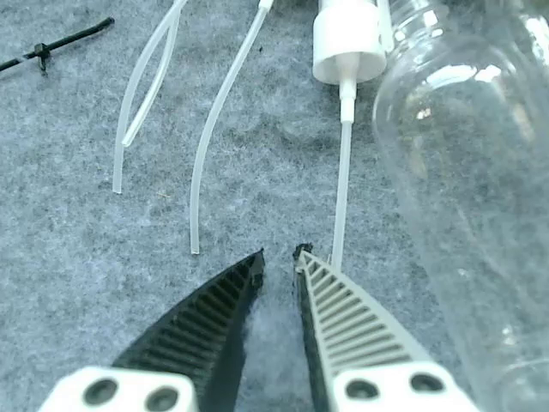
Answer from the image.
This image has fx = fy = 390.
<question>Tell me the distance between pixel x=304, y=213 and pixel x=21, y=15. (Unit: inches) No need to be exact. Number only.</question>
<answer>6</answer>
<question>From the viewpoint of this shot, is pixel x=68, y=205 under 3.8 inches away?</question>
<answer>no</answer>
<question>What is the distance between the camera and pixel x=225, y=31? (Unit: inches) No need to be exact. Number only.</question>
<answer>6</answer>
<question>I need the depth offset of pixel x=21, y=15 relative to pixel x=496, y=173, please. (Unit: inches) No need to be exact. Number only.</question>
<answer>2</answer>
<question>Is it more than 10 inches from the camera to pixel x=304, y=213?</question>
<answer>no</answer>
